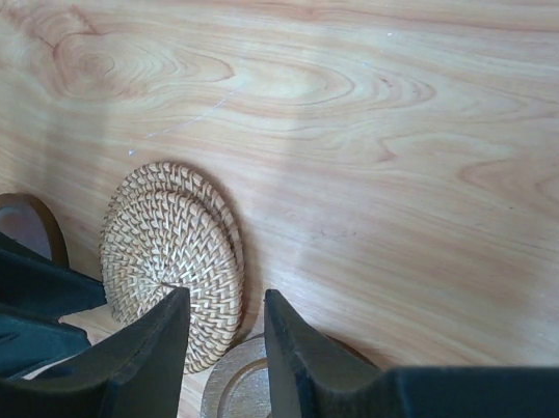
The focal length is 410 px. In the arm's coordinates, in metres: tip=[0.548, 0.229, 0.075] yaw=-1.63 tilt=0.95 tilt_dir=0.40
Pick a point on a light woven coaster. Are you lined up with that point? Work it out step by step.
Light woven coaster: at (164, 244)
Where the gripper would land, going straight down: (285, 283)
Offset right in the picture: about -0.063 m
Offset up in the picture: about 0.017 m
Picture right, in the arm's axes = (cos(yaw), sin(yaw)) = (cos(-1.63), sin(-1.63)) = (-0.059, -0.998)
Picture up, in the arm's axes = (-sin(yaw), cos(yaw)) = (0.998, -0.059)
Move = offset right * picture right + offset up * picture up = -0.063 * (-0.059, -0.998) + 0.017 * (0.998, -0.059) = (0.021, 0.062) m
Target = tip + move = (0.548, 0.229) + (0.021, 0.062) = (0.569, 0.291) m
Length of the move = sqrt(0.021^2 + 0.062^2) = 0.065 m
Lined up (within 0.02 m)? 0.065 >= 0.02, so no
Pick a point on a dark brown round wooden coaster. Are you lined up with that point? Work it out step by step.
Dark brown round wooden coaster: at (19, 215)
Where the gripper would land, going straight down: (285, 283)
Offset right in the picture: about -0.208 m
Offset up in the picture: about 0.035 m
Picture right, in the arm's axes = (cos(yaw), sin(yaw)) = (cos(-1.63), sin(-1.63)) = (-0.059, -0.998)
Picture up, in the arm's axes = (-sin(yaw), cos(yaw)) = (0.998, -0.059)
Move = offset right * picture right + offset up * picture up = -0.208 * (-0.059, -0.998) + 0.035 * (0.998, -0.059) = (0.047, 0.206) m
Target = tip + move = (0.548, 0.229) + (0.047, 0.206) = (0.595, 0.435) m
Length of the move = sqrt(0.047^2 + 0.206^2) = 0.211 m
Lined up (within 0.02 m)? 0.211 >= 0.02, so no
